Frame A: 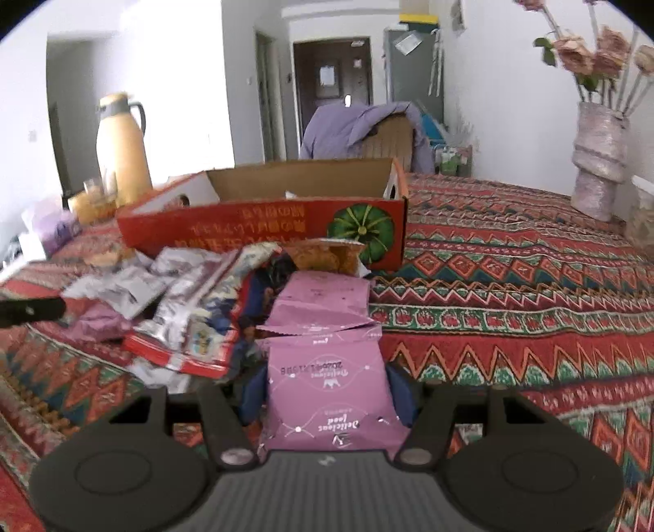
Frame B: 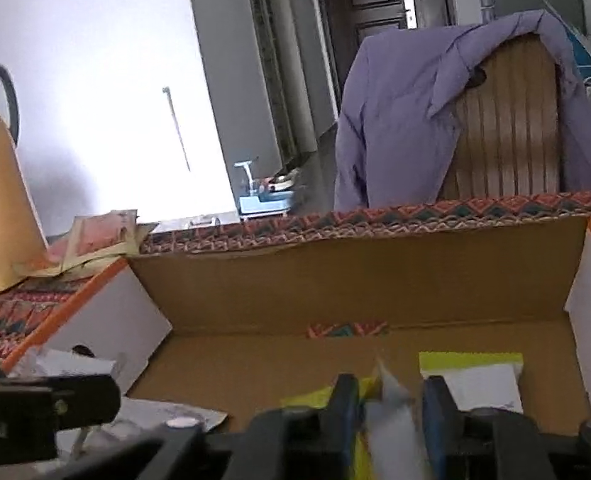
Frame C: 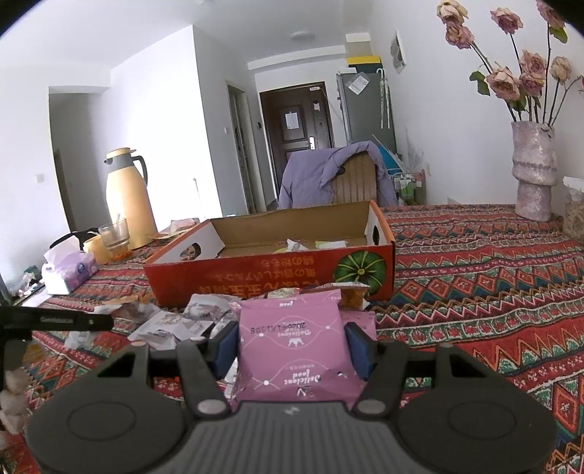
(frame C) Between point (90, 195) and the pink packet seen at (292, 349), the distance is 423 centimetres.
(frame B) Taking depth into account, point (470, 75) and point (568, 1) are 198 centimetres apart.
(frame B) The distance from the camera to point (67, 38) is 273 centimetres.
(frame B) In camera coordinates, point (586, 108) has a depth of 90 centimetres.
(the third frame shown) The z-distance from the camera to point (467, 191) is 110 centimetres.
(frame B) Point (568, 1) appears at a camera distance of 232 centimetres.
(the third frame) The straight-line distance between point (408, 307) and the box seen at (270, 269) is 16 centimetres.
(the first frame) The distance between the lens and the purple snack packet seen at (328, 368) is 13 centimetres.
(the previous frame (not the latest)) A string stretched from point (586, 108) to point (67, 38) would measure 282 centimetres.
